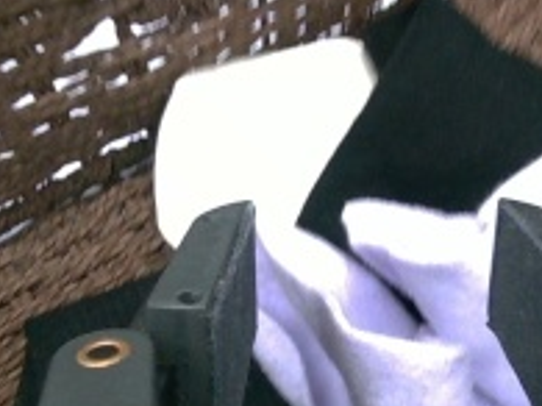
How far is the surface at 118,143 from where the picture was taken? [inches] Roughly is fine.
Estimated at 9 in.
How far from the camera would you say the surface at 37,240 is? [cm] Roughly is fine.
22 cm from the camera.
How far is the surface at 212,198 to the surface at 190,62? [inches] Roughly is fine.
I get 2 in.
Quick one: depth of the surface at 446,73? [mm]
187 mm.
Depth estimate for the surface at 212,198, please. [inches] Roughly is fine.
Estimated at 8 in.
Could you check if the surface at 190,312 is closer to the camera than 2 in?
No
